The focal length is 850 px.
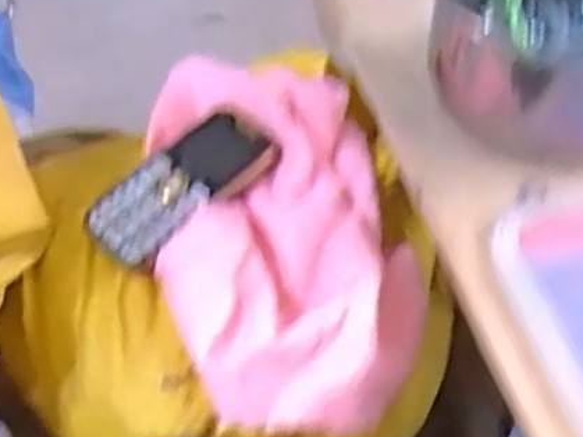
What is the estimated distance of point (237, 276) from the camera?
50.1 centimetres

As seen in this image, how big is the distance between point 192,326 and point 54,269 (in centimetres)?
10.3

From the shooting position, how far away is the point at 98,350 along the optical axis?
505 mm

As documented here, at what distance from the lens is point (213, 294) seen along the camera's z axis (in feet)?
1.625

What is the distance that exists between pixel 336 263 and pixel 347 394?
0.079 metres

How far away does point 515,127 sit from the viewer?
0.503 m

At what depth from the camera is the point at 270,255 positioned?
52.7 centimetres

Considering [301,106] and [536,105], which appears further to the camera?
[301,106]

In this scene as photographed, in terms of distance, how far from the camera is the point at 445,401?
1.967ft

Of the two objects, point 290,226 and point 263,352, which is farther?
point 290,226

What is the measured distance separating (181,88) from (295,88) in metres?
0.087

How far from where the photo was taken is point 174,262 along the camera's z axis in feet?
1.638

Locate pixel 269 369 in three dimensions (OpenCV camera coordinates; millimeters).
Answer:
(-12, 81, 456)

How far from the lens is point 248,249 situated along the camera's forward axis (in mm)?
510

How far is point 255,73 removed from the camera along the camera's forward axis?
1.814 feet

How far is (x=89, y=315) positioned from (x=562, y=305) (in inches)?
10.74

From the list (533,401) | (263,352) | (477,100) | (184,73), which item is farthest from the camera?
(184,73)

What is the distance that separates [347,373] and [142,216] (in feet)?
0.515

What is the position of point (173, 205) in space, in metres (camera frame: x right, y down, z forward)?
(-0.072, -0.008, 0.514)

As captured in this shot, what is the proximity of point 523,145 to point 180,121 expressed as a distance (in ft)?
0.731

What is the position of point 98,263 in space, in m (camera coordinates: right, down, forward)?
(-0.117, 0.027, 0.514)

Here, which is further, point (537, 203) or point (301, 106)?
point (301, 106)

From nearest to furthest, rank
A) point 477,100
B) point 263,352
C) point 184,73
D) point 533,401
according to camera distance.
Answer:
point 533,401 < point 263,352 < point 477,100 < point 184,73
